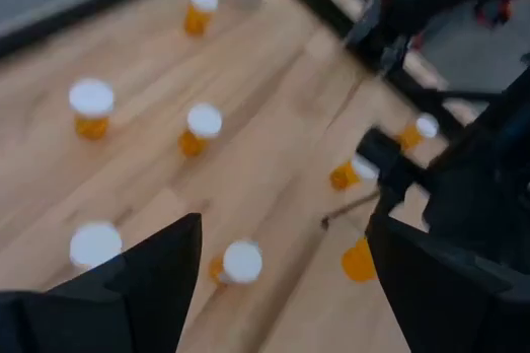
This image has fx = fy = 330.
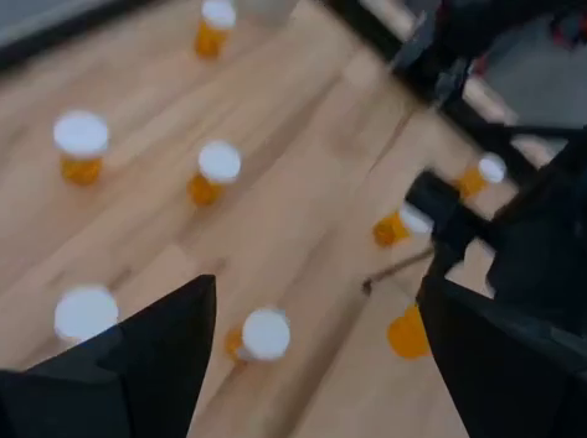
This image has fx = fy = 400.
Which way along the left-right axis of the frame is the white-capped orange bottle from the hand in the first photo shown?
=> Left
